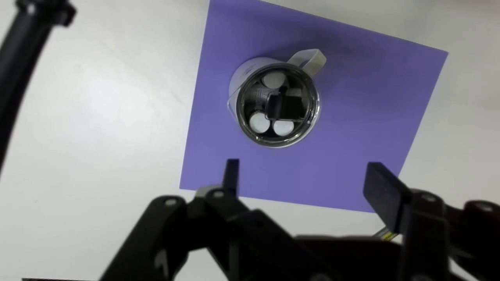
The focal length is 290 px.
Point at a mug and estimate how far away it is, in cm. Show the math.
Position in the image: (258, 78)
Edges: (268, 146), (279, 60)
Span in pixels = sqrt((279 - 268)^2 + (146 - 60)^2) = 87 px
Real span: about 8.6 cm
Distance from the camera = focal length * real span / span in pixels = 290 * 8.6 / 87 = 28.7 cm
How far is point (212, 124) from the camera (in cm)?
37.7
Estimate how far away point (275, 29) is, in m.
0.348
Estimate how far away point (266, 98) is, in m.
0.304
